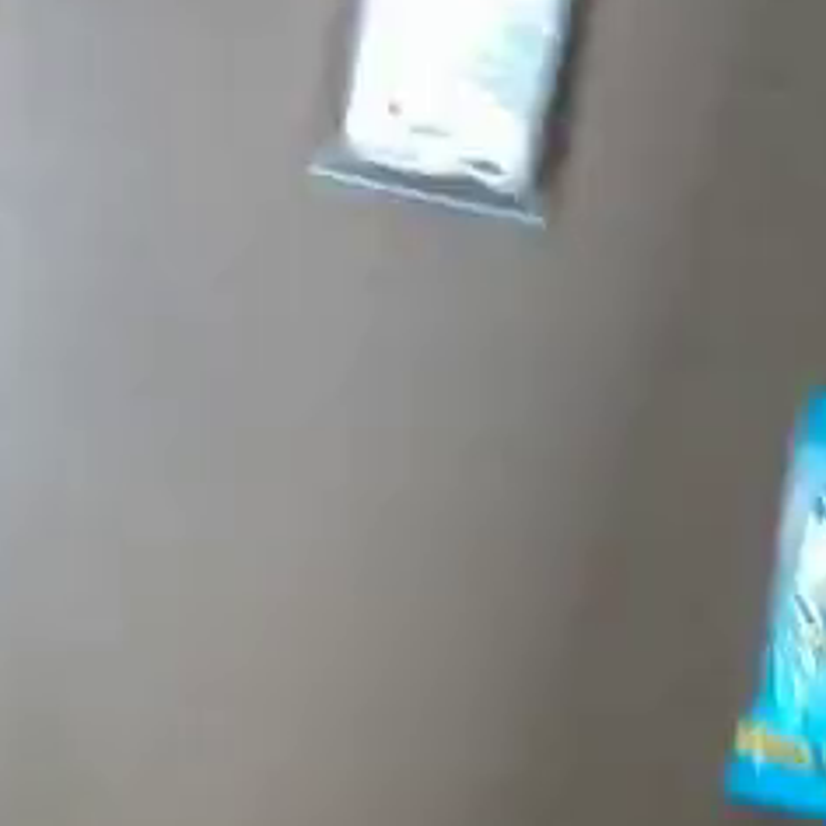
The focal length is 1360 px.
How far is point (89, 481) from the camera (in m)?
0.580
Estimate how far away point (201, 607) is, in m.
0.585
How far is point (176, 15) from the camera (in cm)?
53.9
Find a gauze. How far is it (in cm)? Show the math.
Location: (460, 54)
Opposite edges: (344, 28), (570, 75)
Apparent size = sqrt((570 - 344)**2 + (75 - 28)**2) = 231 px
Physical size ~ 9.1 cm
Depth = focal length * physical size / apparent size = 1360 * 9.1 / 231 = 53.6 cm
